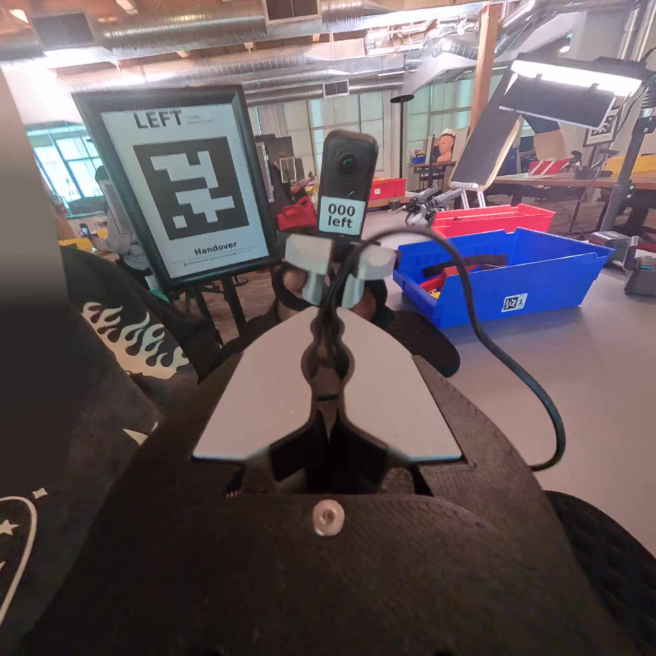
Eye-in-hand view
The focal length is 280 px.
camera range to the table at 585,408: 31.2 cm
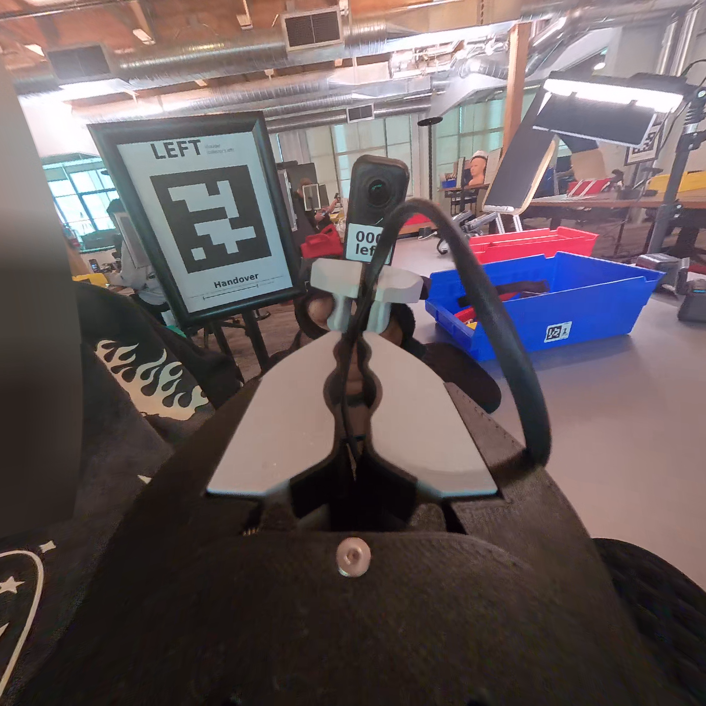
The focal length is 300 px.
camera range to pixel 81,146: 465.3 cm
